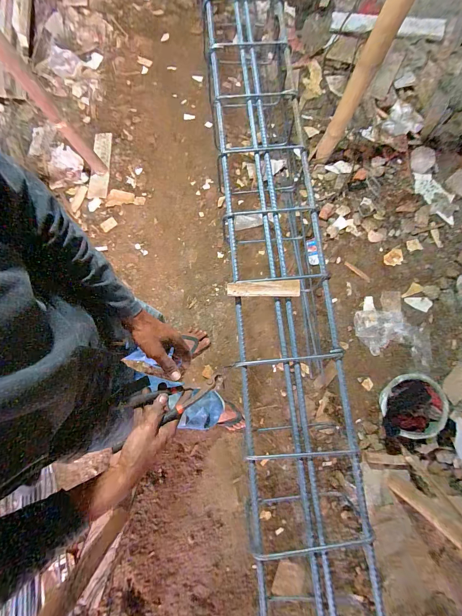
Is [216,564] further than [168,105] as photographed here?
No

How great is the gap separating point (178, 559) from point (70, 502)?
104.0 centimetres

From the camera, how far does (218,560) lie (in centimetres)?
112.4

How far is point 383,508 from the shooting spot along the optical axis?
1.16 metres

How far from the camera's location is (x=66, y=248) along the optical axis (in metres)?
0.38

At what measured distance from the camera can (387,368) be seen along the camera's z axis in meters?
1.31

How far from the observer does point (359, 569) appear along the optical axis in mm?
1137

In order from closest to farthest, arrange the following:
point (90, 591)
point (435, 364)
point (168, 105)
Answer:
point (90, 591)
point (435, 364)
point (168, 105)

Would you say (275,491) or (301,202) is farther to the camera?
(301,202)

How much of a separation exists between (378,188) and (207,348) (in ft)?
3.94

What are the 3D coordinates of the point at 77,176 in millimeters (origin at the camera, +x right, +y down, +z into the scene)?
(-805, -690, 1466)

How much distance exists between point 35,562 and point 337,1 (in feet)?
8.02

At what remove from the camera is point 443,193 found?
146.1cm

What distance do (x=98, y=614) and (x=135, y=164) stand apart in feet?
6.47

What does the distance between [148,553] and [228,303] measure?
1069mm

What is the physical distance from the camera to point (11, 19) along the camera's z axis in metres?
1.49

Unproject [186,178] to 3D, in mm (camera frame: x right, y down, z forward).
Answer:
(-230, -675, 1461)

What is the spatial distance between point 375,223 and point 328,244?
27.0cm

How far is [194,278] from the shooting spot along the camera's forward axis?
1.35 meters

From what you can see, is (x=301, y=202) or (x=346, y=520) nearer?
(x=346, y=520)

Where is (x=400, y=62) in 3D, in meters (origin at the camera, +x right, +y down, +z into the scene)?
(0.914, -1.324, 1.507)

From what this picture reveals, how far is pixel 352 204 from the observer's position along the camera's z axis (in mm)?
1437

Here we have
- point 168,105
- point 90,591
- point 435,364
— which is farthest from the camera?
point 168,105
